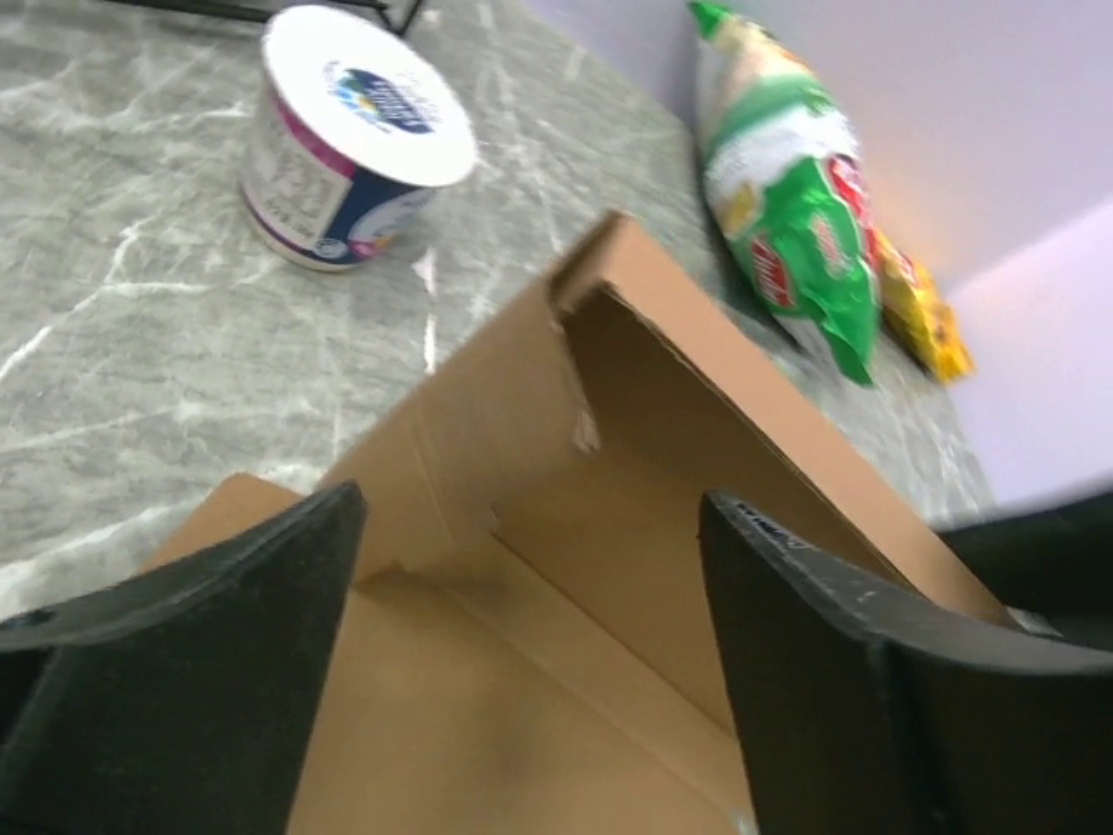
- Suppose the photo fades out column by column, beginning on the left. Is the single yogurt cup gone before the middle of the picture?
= yes
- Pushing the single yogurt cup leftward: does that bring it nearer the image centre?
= no
